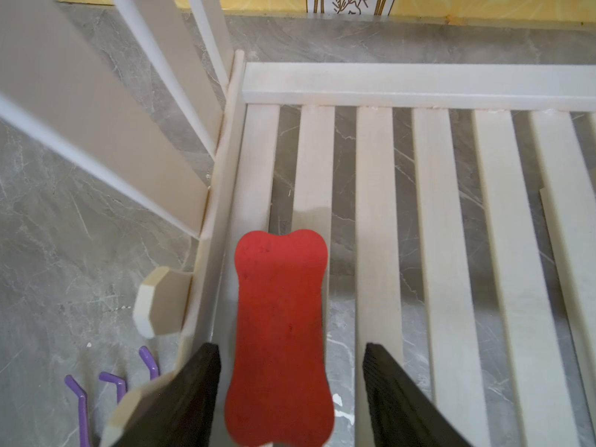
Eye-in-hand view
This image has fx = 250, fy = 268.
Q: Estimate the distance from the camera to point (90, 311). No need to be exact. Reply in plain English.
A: Along the camera's viewing axis, point (90, 311) is 242 mm out.
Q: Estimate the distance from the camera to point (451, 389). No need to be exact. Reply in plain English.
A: Along the camera's viewing axis, point (451, 389) is 104 mm out.
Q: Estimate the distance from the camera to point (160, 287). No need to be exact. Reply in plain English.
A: Along the camera's viewing axis, point (160, 287) is 82 mm out.
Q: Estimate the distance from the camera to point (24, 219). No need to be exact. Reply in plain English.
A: Along the camera's viewing axis, point (24, 219) is 270 mm out.
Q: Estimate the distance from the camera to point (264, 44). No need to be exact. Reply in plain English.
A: Along the camera's viewing axis, point (264, 44) is 336 mm out.
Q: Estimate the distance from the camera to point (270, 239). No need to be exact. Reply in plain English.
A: Along the camera's viewing axis, point (270, 239) is 102 mm out.
